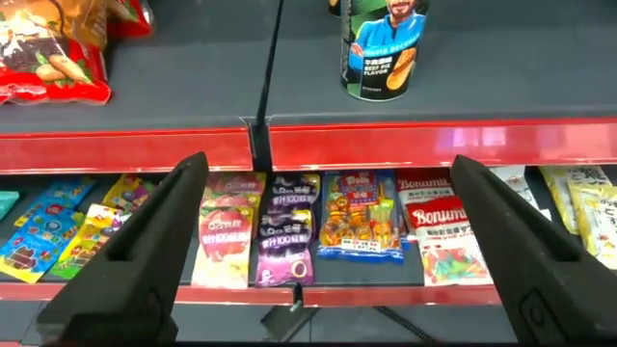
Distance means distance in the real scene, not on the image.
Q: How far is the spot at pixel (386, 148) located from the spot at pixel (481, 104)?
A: 9.2 centimetres
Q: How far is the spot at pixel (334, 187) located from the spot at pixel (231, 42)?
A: 40.1 centimetres
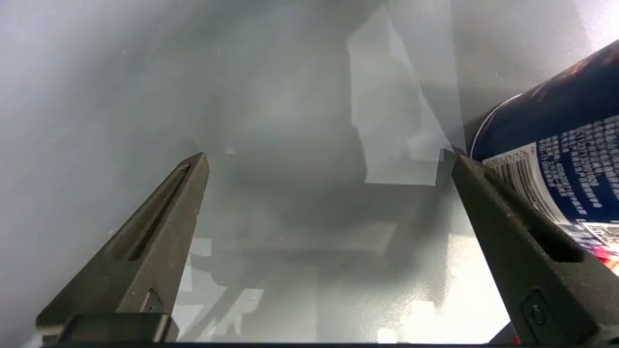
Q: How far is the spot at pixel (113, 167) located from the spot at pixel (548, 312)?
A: 17.6 centimetres
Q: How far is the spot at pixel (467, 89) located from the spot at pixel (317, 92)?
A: 6.8 centimetres
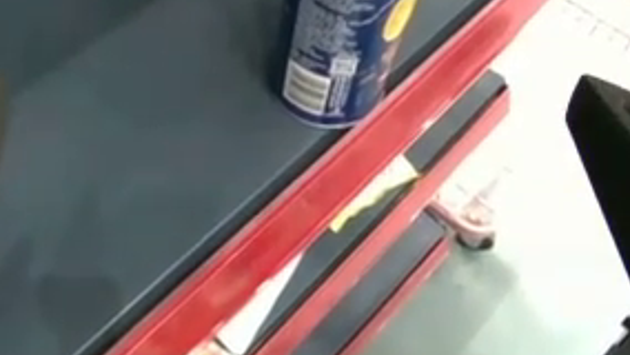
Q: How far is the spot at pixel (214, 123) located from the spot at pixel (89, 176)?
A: 7.5 centimetres
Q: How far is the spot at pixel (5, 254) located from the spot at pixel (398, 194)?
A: 60.2 centimetres
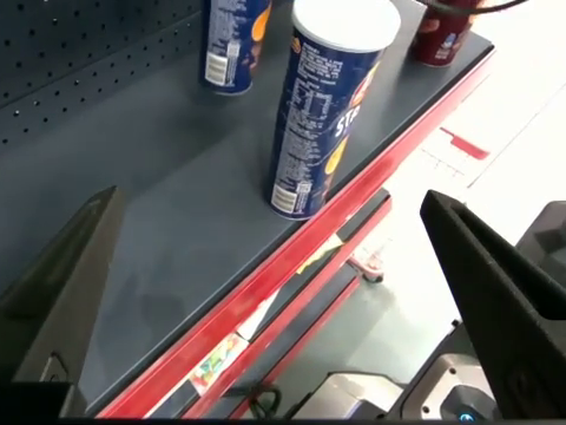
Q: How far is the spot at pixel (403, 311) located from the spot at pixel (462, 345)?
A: 93.9 centimetres
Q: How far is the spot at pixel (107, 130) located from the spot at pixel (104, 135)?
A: 0.8 centimetres
